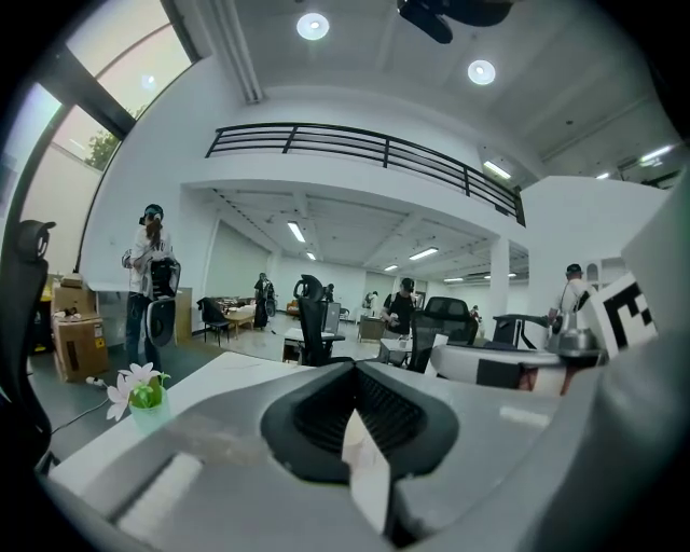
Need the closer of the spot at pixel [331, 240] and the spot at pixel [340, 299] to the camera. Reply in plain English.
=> Of the spot at pixel [331, 240] and the spot at pixel [340, 299], the shallower in depth is the spot at pixel [331, 240].
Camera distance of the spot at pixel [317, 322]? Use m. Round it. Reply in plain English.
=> The range from the camera to the spot at pixel [317, 322] is 0.8 m.
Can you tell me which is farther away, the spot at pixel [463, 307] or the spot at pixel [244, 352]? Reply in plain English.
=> Between the spot at pixel [463, 307] and the spot at pixel [244, 352], the one lying at greater depth is the spot at pixel [244, 352].
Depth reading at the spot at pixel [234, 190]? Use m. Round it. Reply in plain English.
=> From the lens, the spot at pixel [234, 190] is about 2.3 m away.
